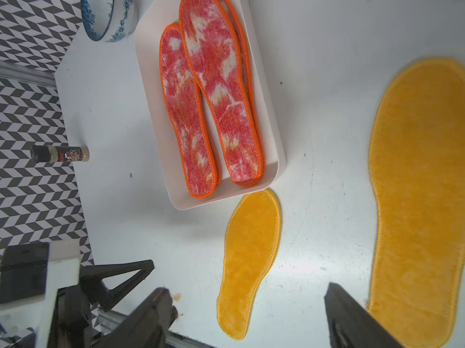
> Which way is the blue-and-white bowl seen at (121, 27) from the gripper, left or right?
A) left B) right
A)
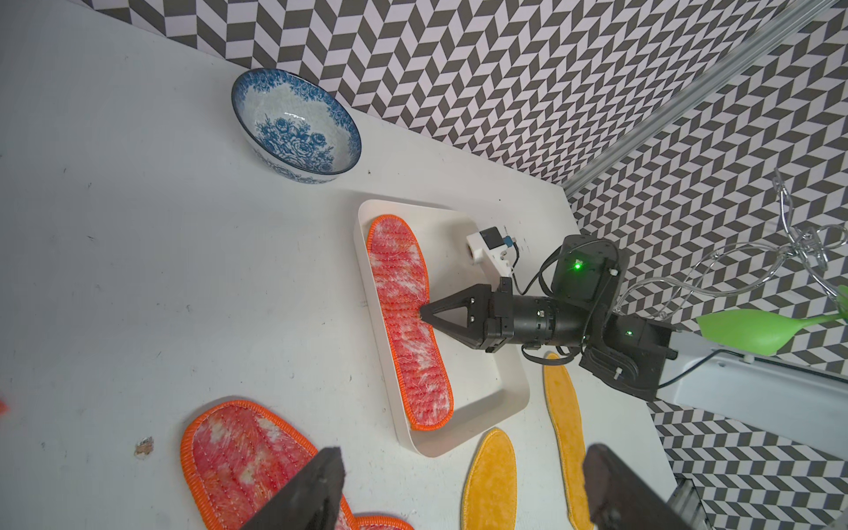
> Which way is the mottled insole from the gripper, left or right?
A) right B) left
B)
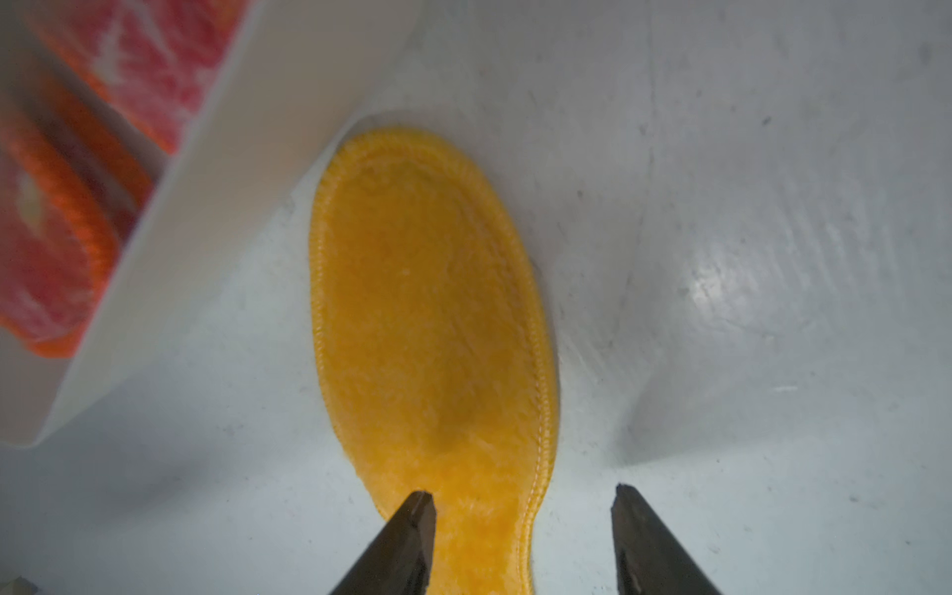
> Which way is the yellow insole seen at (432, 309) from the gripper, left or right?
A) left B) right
A)
